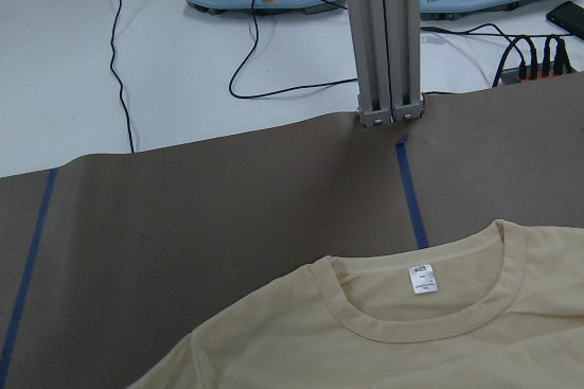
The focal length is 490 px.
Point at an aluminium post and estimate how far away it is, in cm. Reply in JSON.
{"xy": [378, 35], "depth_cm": 43.7}
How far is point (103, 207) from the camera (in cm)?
53.2
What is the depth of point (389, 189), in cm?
49.2
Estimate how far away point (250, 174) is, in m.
0.528
